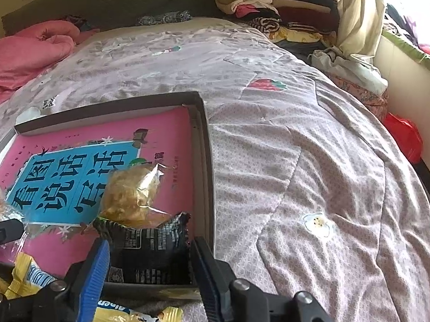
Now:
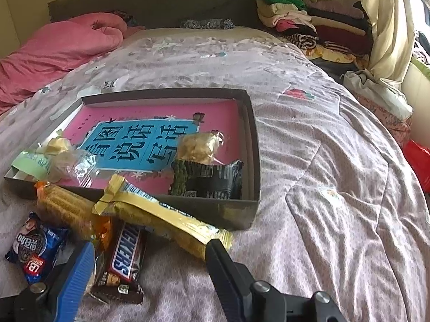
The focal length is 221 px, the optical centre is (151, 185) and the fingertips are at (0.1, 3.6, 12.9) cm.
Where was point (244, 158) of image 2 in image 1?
[197, 193]
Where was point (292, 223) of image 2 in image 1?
[266, 282]
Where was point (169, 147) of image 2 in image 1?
[102, 185]
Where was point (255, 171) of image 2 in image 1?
[210, 216]
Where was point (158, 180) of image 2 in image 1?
[86, 237]
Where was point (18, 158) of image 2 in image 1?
out of view
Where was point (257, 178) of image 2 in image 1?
[212, 228]
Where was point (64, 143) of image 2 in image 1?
out of view
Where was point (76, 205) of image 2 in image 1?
out of view
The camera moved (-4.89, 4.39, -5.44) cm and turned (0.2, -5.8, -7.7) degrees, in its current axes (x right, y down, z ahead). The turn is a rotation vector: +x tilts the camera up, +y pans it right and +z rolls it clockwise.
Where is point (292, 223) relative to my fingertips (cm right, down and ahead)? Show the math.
In image 1: (266, 282)
Lens distortion: too large to triangulate
Depth ≈ 17.4 cm
Right of the camera ≈ 13.2 cm
Down from the camera ≈ 3.5 cm
From the fingertips = (right, down, depth) - fingertips = (13.2, 3.5, 17.4) - (0.1, 3.6, 12.9) = (13.1, -0.1, 4.5) cm
Between the fingers? no
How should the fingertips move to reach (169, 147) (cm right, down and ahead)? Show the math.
In image 1: (102, 185)
Lens distortion: small
With the camera's turn undone = (102, 185) rotated by (-0.2, 5.8, 7.7) degrees = (125, 181)
Shift in x = 125 - 169 = -44 px
Pixels from centre = 125 - 151 = -26 px
Depth = (focal length * move right - pixels from centre * move ahead) / shift = (221 * (-4.89) - (-26) * (-5.44)) / (-44) = (-1080.69 - 141.44) / (-44) = -1222.13 / (-44) = 27.8 cm
Right of the camera = (x - centre x) * depth / focal length = (169 - 151) * 27.8 / 221 = 2.3 cm
Down from the camera = (y - centre y) * depth / focal length = (147 - 185) * 27.8 / 221 = -4.8 cm
From the fingertips = (right, down, depth) - fingertips = (2.3, -4.8, 27.8) - (0.1, 3.6, 12.9) = (2.2, -8.4, 14.9) cm
Between the fingers? no
